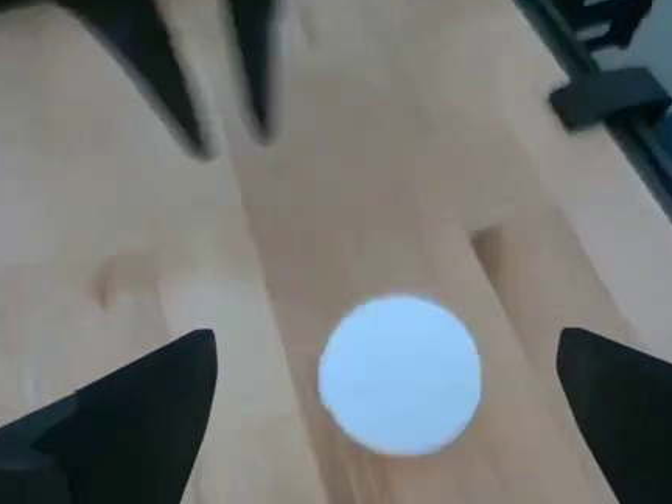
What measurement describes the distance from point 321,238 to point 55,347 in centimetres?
12.2

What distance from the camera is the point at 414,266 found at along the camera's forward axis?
0.704 ft

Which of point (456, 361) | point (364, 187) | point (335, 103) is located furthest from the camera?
point (335, 103)

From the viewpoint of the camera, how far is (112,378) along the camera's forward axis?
81mm

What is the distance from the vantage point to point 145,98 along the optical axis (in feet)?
0.88

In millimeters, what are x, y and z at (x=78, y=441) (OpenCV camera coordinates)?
(-32, 24, 62)

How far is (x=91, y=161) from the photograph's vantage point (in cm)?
25.3

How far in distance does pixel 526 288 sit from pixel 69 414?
0.18m

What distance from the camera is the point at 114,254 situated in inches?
9.02

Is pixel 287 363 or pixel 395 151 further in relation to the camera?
pixel 395 151

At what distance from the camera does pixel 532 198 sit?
0.736 feet

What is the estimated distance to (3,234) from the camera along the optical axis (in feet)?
0.78

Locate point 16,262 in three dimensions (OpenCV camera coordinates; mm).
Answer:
(-147, 5, 232)

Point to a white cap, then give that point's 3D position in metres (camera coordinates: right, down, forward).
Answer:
(399,375), at (0.017, 0.034, 0.136)

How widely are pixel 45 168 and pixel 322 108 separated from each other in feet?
0.46

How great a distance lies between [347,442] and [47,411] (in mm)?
134

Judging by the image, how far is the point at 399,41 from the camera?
271mm

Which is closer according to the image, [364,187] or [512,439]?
[512,439]
